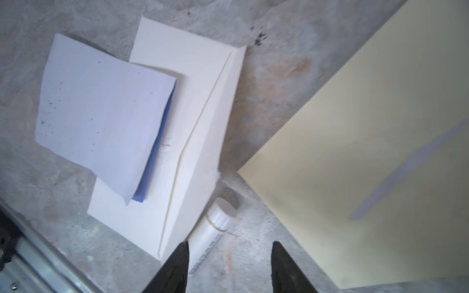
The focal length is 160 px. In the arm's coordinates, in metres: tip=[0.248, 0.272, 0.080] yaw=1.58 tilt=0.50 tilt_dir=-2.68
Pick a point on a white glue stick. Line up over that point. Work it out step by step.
White glue stick: at (215, 228)
Going straight down, the gripper lands at: (239, 213)
Gap right in the image ≈ -0.019 m
Gap up in the image ≈ -0.008 m
Image right, in the arm's axes = (cos(yaw), sin(yaw)) = (cos(1.58), sin(1.58)) = (-0.009, 1.000)
Image up, in the arm's axes = (-sin(yaw), cos(yaw)) = (-1.000, -0.009)
Move = gap right · image right + gap up · image up = -0.019 · (-0.009, 1.000) + (-0.008) · (-1.000, -0.009) = (0.008, -0.019) m
Goal = tip + move = (0.248, 0.272) + (0.008, -0.019) = (0.256, 0.253) m
Length of the move = √(0.008² + (-0.019)²) = 0.021 m
Lined up before the move (within 0.02 m)? 0.021 ≥ 0.02, so no
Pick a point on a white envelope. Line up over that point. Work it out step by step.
White envelope: at (182, 76)
Going straight down, the gripper lands at: (239, 213)
Gap right in the image ≈ -0.058 m
Gap up in the image ≈ 0.127 m
Image right, in the arm's axes = (cos(yaw), sin(yaw)) = (cos(1.58), sin(1.58)) = (-0.009, 1.000)
Image up, in the arm's axes = (-sin(yaw), cos(yaw)) = (-1.000, -0.009)
Move = gap right · image right + gap up · image up = -0.058 · (-0.009, 1.000) + 0.127 · (-1.000, -0.009) = (-0.126, -0.059) m
Goal = tip + move = (0.248, 0.272) + (-0.126, -0.059) = (0.122, 0.213) m
Length of the move = √((-0.126)² + (-0.059)²) = 0.139 m
Lined up before the move (within 0.02 m)? 0.139 ≥ 0.02, so no
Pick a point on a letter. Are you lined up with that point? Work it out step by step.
Letter: at (101, 114)
Going straight down, the gripper lands at: (239, 213)
Gap right in the image ≈ -0.156 m
Gap up in the image ≈ 0.095 m
Image right, in the arm's axes = (cos(yaw), sin(yaw)) = (cos(1.58), sin(1.58)) = (-0.009, 1.000)
Image up, in the arm's axes = (-sin(yaw), cos(yaw)) = (-1.000, -0.009)
Move = gap right · image right + gap up · image up = -0.156 · (-0.009, 1.000) + 0.095 · (-1.000, -0.009) = (-0.094, -0.157) m
Goal = tip + move = (0.248, 0.272) + (-0.094, -0.157) = (0.154, 0.115) m
Length of the move = √((-0.094)² + (-0.157)²) = 0.183 m
Lined up (within 0.02 m)? 0.183 ≥ 0.02, so no
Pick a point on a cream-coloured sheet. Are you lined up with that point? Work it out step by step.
Cream-coloured sheet: at (367, 127)
Going straight down, the gripper lands at: (239, 213)
Gap right in the image ≈ 0.104 m
Gap up in the image ≈ 0.072 m
Image right, in the arm's axes = (cos(yaw), sin(yaw)) = (cos(1.58), sin(1.58)) = (-0.009, 1.000)
Image up, in the arm's axes = (-sin(yaw), cos(yaw)) = (-1.000, -0.009)
Move = gap right · image right + gap up · image up = 0.104 · (-0.009, 1.000) + 0.072 · (-1.000, -0.009) = (-0.073, 0.103) m
Goal = tip + move = (0.248, 0.272) + (-0.073, 0.103) = (0.175, 0.375) m
Length of the move = √((-0.073)² + 0.103²) = 0.126 m
Lined up (within 0.02 m)? 0.126 ≥ 0.02, so no
